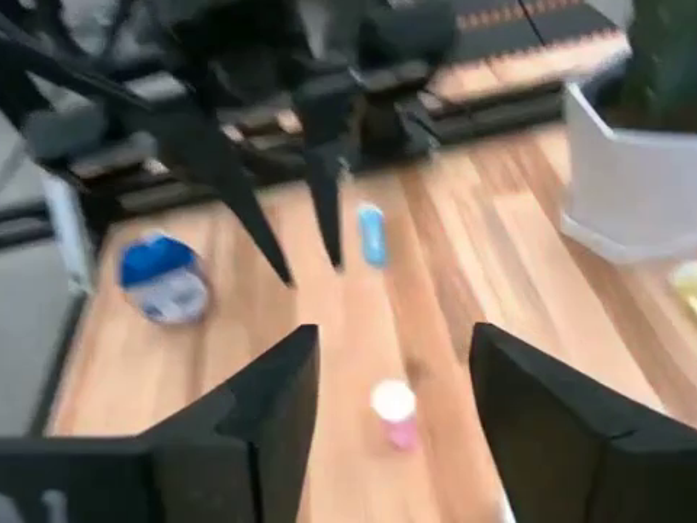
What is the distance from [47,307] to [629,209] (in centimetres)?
182.5

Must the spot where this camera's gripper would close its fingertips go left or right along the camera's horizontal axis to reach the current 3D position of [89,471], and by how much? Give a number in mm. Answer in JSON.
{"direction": "left", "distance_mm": 31}

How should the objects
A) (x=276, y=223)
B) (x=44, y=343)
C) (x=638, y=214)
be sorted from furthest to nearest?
(x=44, y=343) > (x=276, y=223) > (x=638, y=214)

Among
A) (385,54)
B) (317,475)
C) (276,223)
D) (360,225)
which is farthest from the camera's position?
(276,223)

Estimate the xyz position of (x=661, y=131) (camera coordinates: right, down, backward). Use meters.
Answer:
(0.228, -0.095, -0.341)

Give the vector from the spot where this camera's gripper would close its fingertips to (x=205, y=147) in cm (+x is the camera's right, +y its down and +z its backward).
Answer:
(-7.0, -6.6, -8.7)

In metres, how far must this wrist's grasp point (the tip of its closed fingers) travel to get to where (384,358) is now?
0.302

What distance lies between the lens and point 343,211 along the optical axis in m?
0.542

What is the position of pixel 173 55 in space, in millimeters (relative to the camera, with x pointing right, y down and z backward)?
(-72, -85, -195)

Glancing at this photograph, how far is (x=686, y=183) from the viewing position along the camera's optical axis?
33.9 centimetres

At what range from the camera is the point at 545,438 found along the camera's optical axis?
7.2cm

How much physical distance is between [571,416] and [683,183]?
0.355m

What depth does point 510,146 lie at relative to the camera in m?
0.563

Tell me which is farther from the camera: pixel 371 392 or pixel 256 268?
pixel 256 268

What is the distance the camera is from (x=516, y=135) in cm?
57.4

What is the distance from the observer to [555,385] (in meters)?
0.074

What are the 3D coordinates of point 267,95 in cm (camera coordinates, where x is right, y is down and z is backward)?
(-3.6, -7.3, -20.9)

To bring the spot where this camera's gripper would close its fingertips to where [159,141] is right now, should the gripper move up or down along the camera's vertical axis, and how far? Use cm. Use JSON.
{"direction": "up", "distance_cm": 6.8}

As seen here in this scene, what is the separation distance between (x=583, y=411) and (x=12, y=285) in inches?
86.02

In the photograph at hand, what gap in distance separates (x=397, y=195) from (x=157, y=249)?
0.868 feet

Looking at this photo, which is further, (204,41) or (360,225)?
(360,225)

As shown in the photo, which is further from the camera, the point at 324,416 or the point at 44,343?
the point at 44,343

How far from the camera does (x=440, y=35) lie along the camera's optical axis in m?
0.224

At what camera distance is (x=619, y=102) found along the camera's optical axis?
367 mm

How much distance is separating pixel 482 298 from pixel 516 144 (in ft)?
0.769

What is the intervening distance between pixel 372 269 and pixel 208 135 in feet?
0.974

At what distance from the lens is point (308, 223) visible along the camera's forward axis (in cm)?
53.8
